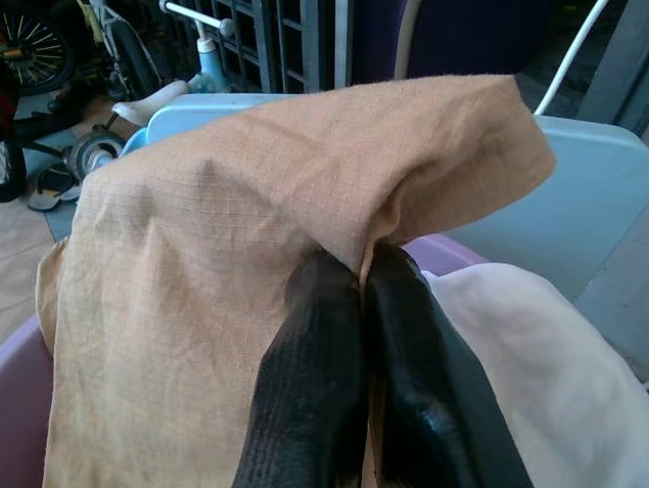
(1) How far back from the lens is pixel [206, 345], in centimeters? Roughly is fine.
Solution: 12 centimeters
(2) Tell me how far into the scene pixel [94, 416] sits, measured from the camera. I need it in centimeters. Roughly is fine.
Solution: 16 centimeters
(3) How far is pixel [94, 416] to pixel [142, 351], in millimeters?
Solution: 55 millimeters
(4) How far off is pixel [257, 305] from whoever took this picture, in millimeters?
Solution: 107 millimeters
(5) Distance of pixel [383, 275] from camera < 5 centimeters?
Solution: No
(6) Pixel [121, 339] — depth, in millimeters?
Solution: 137 millimeters
